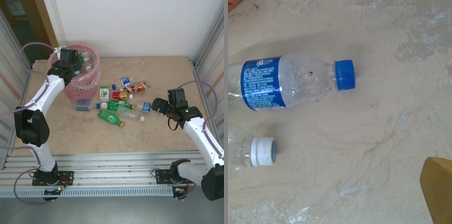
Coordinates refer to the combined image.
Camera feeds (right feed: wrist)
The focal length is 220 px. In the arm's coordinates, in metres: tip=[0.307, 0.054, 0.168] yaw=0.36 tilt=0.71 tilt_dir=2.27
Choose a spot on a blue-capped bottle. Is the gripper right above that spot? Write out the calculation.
Blue-capped bottle: at (279, 83)
Where the gripper would land: (351, 145)
Offset right in the picture ≈ -0.061 m
Offset up in the picture ≈ 0.060 m
Picture right, in the arm's axes = (cos(yaw), sin(yaw)) = (cos(0.36), sin(0.36)) = (0.936, 0.352)
Picture up, in the arm's axes = (-sin(yaw), cos(yaw)) = (-0.352, 0.936)
Move = offset right * picture right + offset up * picture up = -0.061 * (0.936, 0.352) + 0.060 * (-0.352, 0.936) = (-0.078, 0.035) m
Goal = tip + move = (0.307, 0.054) + (-0.078, 0.035) = (0.229, 0.089) m
Distance to move = sqrt((-0.078)^2 + 0.035^2) = 0.085 m
Lined up (within 0.02 m)? 0.085 >= 0.02, so no
